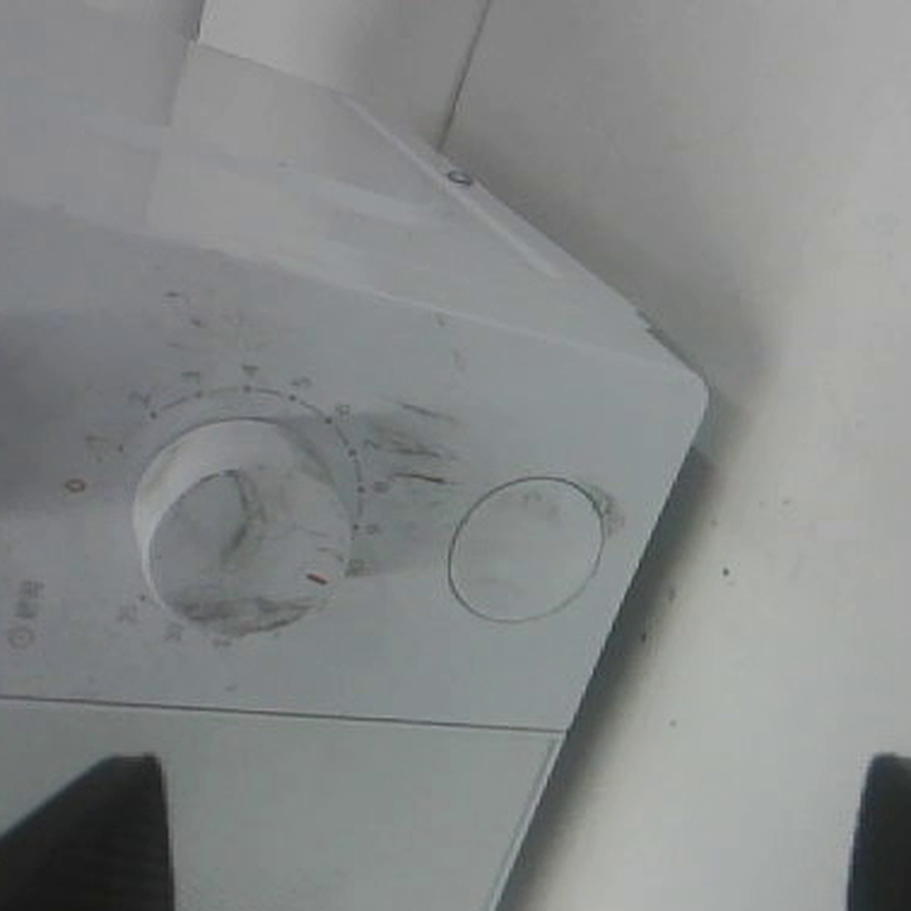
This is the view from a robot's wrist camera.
<question>Would moving the gripper 70 millimeters in its pointing direction leave it still before the round button at column 526, row 548? (yes/no)</question>
<answer>yes</answer>
<question>how much do we shift the wrist sideways to center the fingers on the round button at column 526, row 548
Tell me briefly.</question>
<answer>Measured left/right from the fingertips, the round button at column 526, row 548 sits 7 millimeters right.</answer>
